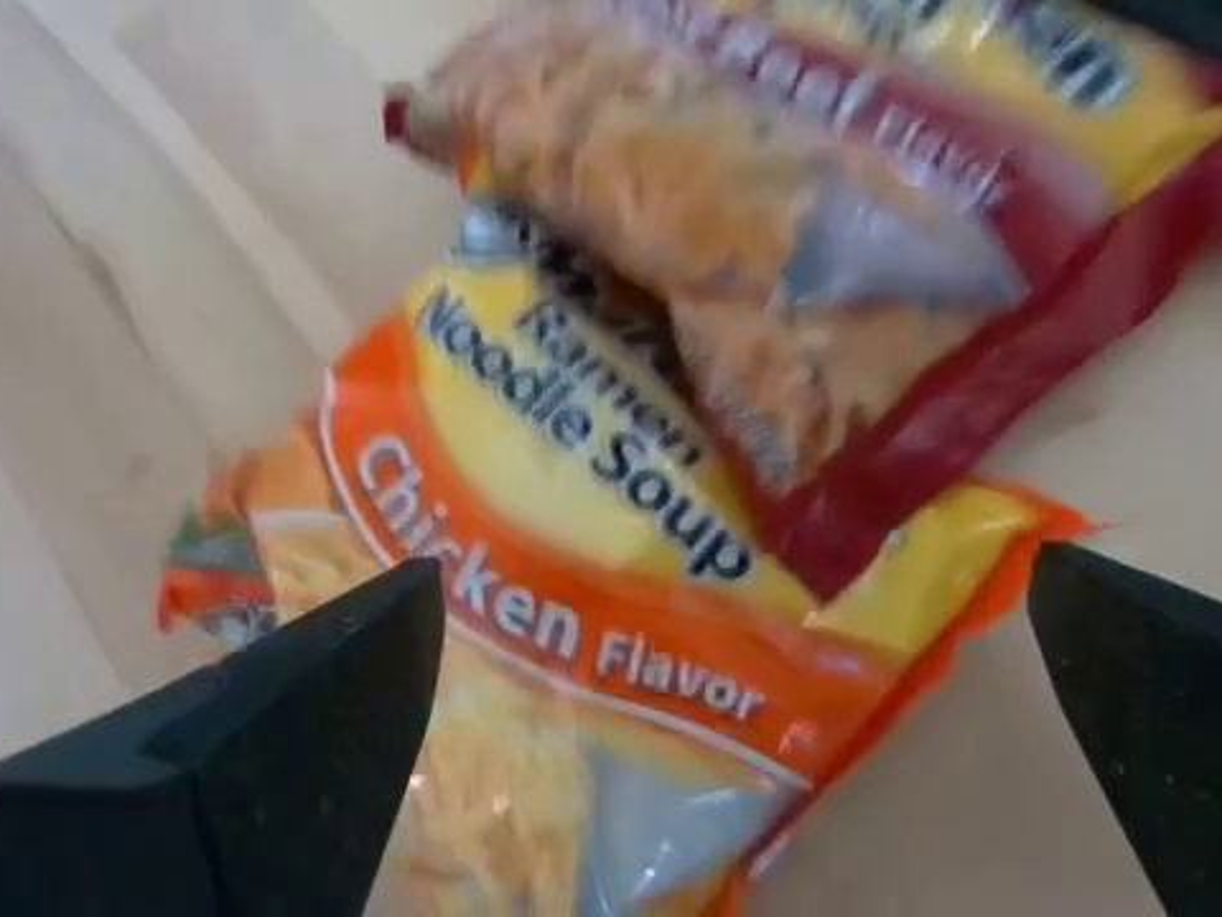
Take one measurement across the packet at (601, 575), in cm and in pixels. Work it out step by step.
Physical size ≈ 9.8 cm
Opposite edges: (356, 348), (827, 784)
Size in the image = √((827 − 356)² + (784 − 348)²) = 642 px
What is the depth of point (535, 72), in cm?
14.0
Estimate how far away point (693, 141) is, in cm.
12.7
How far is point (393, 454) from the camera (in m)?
0.128
